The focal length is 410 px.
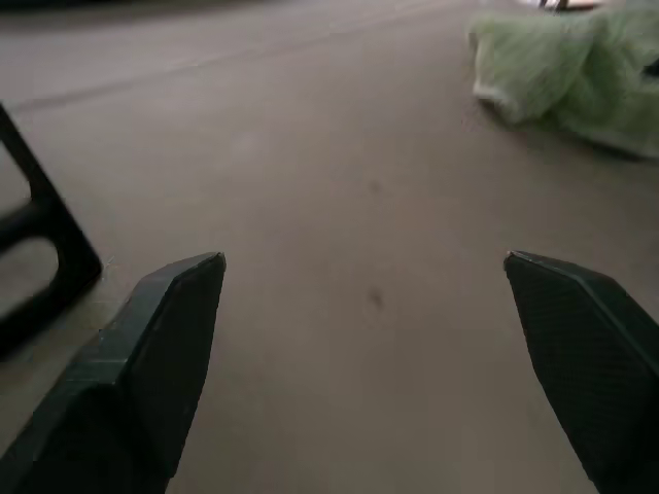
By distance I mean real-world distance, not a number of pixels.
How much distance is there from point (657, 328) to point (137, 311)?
84mm

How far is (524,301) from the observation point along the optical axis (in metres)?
0.09

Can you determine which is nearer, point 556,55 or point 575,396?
point 575,396

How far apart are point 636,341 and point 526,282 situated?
3.2 centimetres

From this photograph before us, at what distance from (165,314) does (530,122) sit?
0.966ft

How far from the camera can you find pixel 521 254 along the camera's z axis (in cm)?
9.7

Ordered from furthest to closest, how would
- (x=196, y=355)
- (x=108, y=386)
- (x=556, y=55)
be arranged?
(x=556, y=55) > (x=196, y=355) > (x=108, y=386)

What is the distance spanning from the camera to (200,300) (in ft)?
0.27

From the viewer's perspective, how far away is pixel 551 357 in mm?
80

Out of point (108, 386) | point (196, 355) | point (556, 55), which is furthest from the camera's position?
point (556, 55)

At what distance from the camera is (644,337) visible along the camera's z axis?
6.1 centimetres

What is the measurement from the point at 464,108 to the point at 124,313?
0.895 ft

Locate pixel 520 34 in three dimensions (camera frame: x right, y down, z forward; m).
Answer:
(0.144, -0.162, 0.302)

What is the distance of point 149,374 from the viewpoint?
0.199 ft

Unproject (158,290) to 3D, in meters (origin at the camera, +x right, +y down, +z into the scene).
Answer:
(-0.030, 0.008, 0.072)

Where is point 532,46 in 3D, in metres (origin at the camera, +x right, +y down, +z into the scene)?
(0.148, -0.147, 0.291)

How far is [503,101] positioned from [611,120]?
7.5 cm

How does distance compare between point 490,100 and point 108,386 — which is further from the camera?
point 490,100

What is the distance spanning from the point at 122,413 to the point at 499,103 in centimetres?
30.3

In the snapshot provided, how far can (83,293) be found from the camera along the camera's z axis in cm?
12.5

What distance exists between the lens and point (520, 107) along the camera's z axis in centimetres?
28.4

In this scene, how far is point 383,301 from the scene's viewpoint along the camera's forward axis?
14.3 cm
